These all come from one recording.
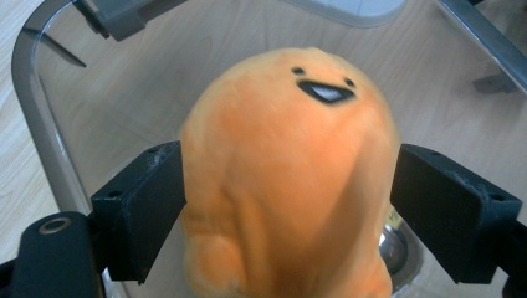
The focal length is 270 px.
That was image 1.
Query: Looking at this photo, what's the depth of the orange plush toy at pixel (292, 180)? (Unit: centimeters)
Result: The orange plush toy at pixel (292, 180) lies at roughly 10.9 cm from the camera.
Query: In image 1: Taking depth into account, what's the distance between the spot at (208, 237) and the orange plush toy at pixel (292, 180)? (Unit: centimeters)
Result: As the crow flies, the spot at (208, 237) to the orange plush toy at pixel (292, 180) is 4.4 cm.
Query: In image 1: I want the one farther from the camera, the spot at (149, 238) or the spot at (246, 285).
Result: Between the spot at (149, 238) and the spot at (246, 285), the one lying at greater depth is the spot at (246, 285).
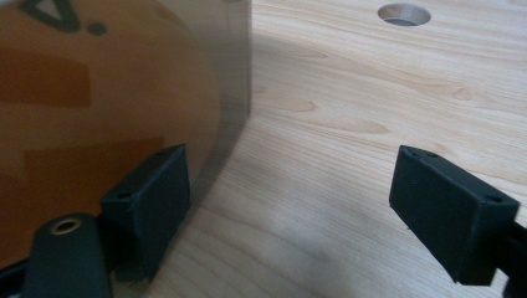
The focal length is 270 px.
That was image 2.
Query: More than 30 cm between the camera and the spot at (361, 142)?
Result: No
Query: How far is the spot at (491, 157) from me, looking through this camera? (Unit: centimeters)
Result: Measured from the camera, the spot at (491, 157) is 15.8 cm away.
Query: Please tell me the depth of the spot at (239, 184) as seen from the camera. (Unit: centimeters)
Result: From the lens, the spot at (239, 184) is about 15.7 cm away.
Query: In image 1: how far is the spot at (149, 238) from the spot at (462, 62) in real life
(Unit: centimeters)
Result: The Euclidean distance from the spot at (462, 62) to the spot at (149, 238) measures 28.0 cm.
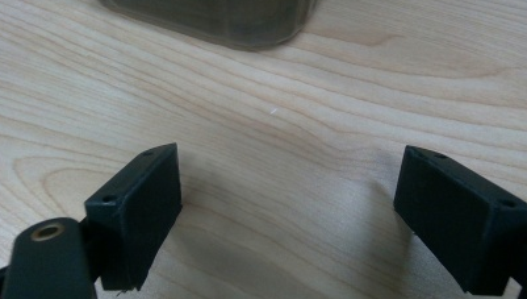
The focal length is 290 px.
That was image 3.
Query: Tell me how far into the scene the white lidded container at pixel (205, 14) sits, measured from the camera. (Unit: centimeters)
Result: The white lidded container at pixel (205, 14) lies at roughly 13.3 cm from the camera.
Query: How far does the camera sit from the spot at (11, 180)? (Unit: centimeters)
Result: The camera's distance to the spot at (11, 180) comes out to 10.6 cm.
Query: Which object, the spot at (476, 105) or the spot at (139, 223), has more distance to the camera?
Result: Of the spot at (476, 105) and the spot at (139, 223), the one sitting further away is the spot at (476, 105).
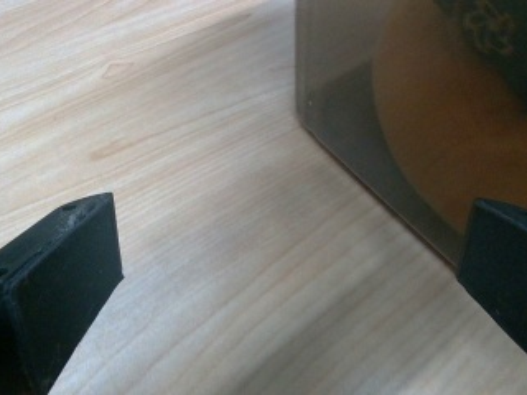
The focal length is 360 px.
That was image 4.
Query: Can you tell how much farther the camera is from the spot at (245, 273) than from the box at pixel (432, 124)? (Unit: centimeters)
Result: From the camera, the spot at (245, 273) is more distant than the box at pixel (432, 124) by 3.1 cm.
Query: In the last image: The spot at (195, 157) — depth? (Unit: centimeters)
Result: The estimated depth of the spot at (195, 157) from the camera is 18.7 cm.
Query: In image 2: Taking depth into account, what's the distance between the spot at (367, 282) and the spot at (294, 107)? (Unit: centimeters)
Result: The vector from the spot at (367, 282) to the spot at (294, 107) has a length of 11.9 cm.
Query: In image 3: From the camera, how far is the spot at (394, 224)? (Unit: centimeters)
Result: The spot at (394, 224) lies at roughly 9.9 cm from the camera.
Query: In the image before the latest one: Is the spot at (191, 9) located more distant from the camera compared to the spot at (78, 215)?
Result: Yes
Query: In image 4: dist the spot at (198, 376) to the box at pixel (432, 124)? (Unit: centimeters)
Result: Measured point to point, the spot at (198, 376) and the box at pixel (432, 124) are 12.4 cm apart.
